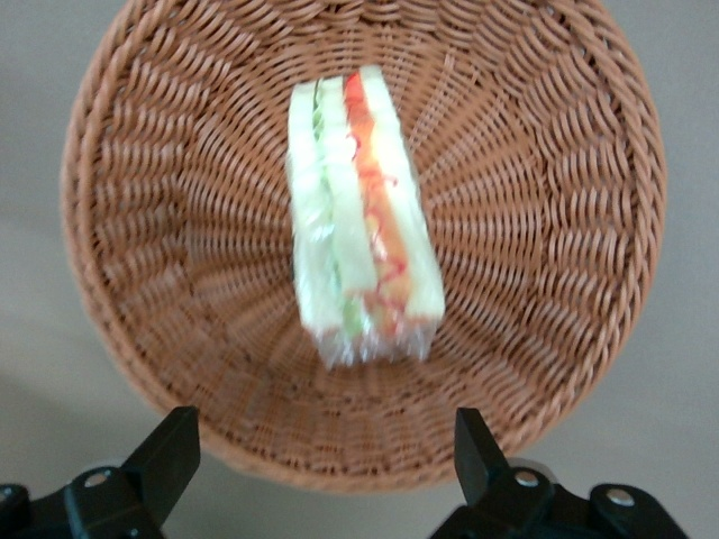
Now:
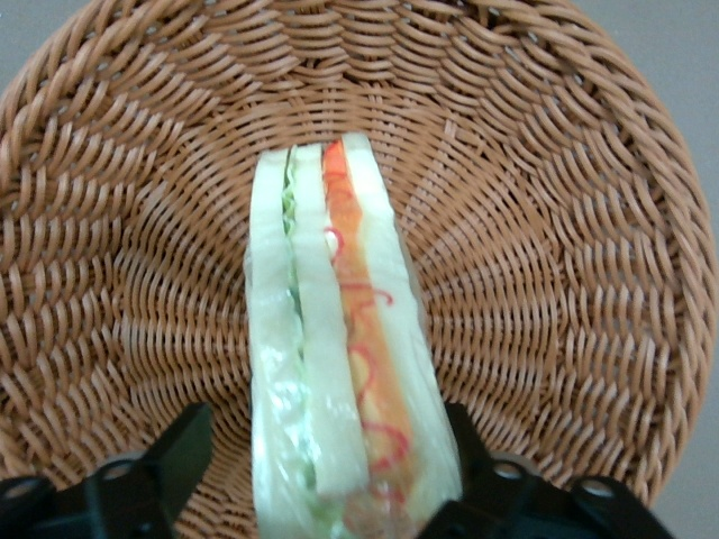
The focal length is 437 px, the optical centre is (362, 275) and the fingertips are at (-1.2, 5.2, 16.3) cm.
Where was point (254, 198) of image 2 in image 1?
[292, 115]
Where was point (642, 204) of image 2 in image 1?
[604, 116]
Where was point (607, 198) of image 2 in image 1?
[578, 113]
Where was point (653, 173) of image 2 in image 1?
[611, 87]
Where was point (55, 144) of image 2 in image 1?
[138, 79]
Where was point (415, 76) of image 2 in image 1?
[418, 16]
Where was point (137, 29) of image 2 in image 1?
out of view
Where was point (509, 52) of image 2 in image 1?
out of view
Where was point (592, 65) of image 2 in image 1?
out of view
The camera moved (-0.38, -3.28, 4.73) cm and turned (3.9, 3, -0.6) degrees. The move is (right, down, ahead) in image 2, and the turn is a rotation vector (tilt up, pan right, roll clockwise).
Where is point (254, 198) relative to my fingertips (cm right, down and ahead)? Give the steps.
Match in image 1: (292, 115)
Lens distortion: small
Corrected for the turn = (292, 115) rotated by (-3.9, -3, 0.6) degrees = (272, 146)
Parallax in y = 146 - 198 = -52 px
Pixels from centre = 146 - 275 = -129 px
Depth = (focal length * move down - pixels from centre * move ahead) / parallax = (437 * (-3.28) - (-129) * 4.73) / (-52) = (-1433.36 - (-610.17)) / (-52) = -823.19 / (-52) = 15.8 cm
Right of the camera = (x - centre x) * depth / focal length = (254 - 362) * 15.8 / 437 = -3.9 cm
Down from the camera = (y - centre y) * depth / focal length = (198 - 275) * 15.8 / 437 = -2.8 cm
Offset = (right, down, depth) - fingertips = (-3.9, -2.8, 15.8) - (-1.2, 5.2, 16.3) = (-2.7, -8.0, -0.5) cm
Between the fingers? no
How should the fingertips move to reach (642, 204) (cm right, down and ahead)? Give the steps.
Match in image 1: (604, 116)
Lens distortion: small
Corrected for the turn = (604, 116) rotated by (-3.9, -3, 0.6) degrees = (572, 155)
Parallax in x = 572 - 642 = -70 px
Pixels from centre = 572 - 362 = 210 px
Depth = (focal length * move right - pixels from centre * move ahead) / parallax = (437 * (-0.38) - 210 * 4.73) / (-70) = (-166.06 - 993.3) / (-70) = -1159.36 / (-70) = 16.6 cm
Right of the camera = (x - centre x) * depth / focal length = (642 - 362) * 16.6 / 437 = 10.6 cm
Down from the camera = (y - centre y) * depth / focal length = (204 - 275) * 16.6 / 437 = -2.7 cm
Offset = (right, down, depth) - fingertips = (10.6, -2.7, 16.6) - (-1.2, 5.2, 16.3) = (11.8, -7.9, 0.3) cm
Between the fingers? no
